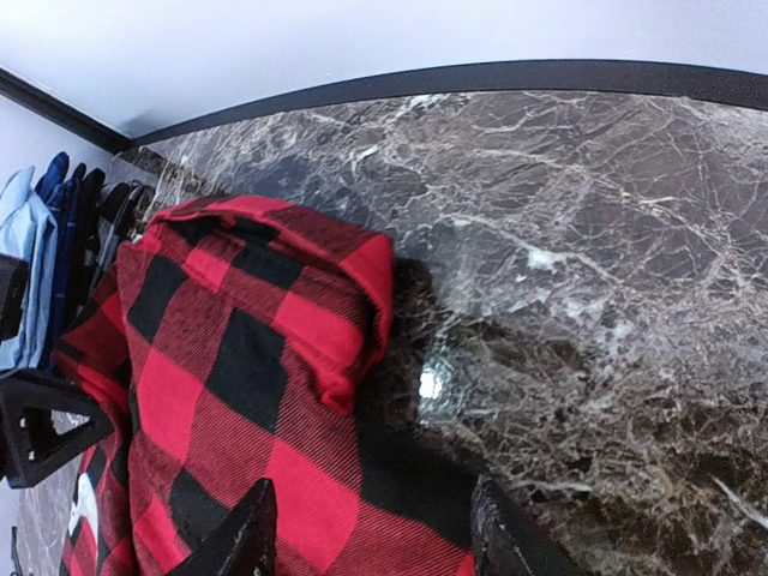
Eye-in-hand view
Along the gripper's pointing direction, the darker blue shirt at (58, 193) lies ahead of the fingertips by 23.3 centimetres.
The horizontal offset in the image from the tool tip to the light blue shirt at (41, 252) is 27.8 centimetres left.
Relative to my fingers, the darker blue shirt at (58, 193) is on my left.
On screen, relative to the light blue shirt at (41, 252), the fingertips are lower.
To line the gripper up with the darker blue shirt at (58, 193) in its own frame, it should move 28.5 centimetres left and 4.0 centimetres up.
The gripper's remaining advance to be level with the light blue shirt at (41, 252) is 18.9 centimetres.
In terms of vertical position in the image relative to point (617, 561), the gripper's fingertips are further up.
